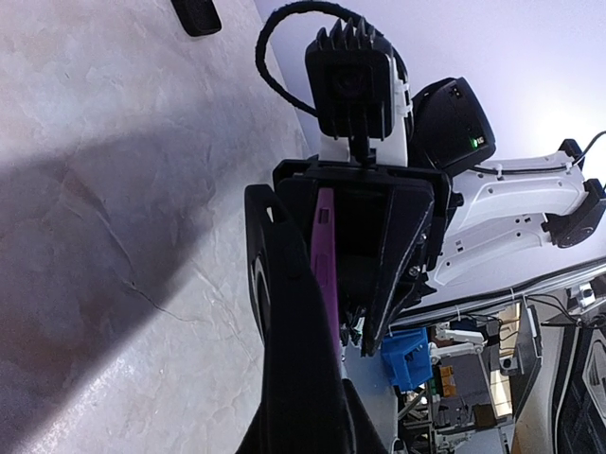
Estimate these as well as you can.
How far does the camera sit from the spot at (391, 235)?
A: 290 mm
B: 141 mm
B: 141 mm
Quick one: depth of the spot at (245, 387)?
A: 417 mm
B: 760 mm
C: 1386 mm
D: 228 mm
D: 228 mm
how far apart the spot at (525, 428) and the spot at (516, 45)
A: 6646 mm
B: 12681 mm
A: 6646 mm
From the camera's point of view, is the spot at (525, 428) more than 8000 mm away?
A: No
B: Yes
A: No
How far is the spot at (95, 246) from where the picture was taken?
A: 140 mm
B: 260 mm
A: 140 mm
